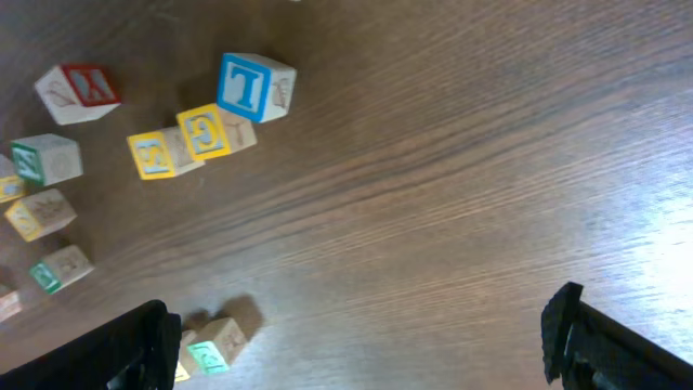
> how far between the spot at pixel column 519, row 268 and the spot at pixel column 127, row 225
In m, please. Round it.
around 0.31 m
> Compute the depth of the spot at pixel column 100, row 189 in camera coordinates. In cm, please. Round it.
around 30 cm
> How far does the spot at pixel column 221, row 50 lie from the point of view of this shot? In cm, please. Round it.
around 23 cm
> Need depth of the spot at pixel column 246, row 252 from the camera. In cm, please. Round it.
around 28 cm
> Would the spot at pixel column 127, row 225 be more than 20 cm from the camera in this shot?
yep
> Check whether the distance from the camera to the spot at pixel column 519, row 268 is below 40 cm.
yep
